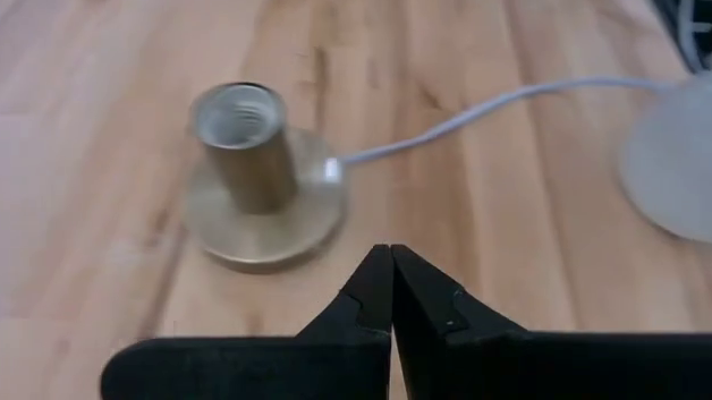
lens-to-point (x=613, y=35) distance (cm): 32.2
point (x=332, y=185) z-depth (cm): 24.0
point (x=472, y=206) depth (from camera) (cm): 23.4
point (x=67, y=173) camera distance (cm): 24.1
